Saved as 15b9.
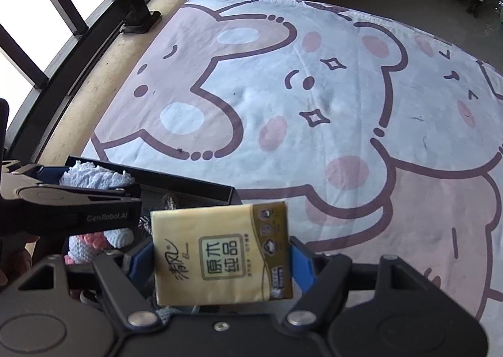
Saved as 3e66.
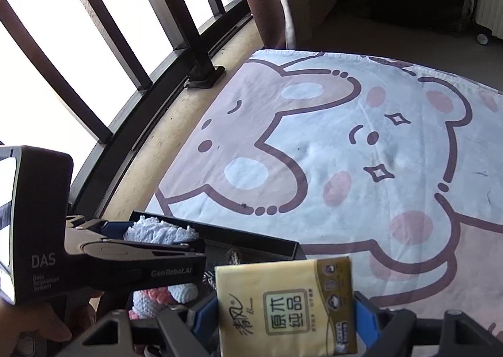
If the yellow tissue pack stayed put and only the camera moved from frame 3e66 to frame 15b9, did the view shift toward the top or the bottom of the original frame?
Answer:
the bottom
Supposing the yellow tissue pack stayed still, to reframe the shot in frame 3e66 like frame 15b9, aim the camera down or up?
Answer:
down
